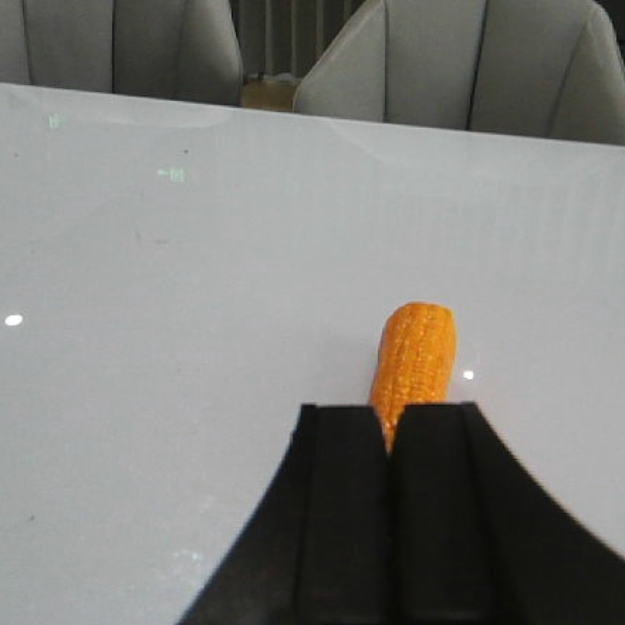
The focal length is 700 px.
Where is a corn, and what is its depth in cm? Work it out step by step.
Position in the image: (418, 341)
Endpoints: (377, 371), (447, 384)
Size in pixels = sqrt((447 - 377)^2 + (384 - 371)^2) = 71 px
True size ≈ 3.8 cm
Depth = focal length * true size / size in pixels = 700 * 3.8 / 71 = 37.5 cm
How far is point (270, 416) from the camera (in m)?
0.391
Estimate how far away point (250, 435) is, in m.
0.376
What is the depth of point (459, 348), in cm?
46.3
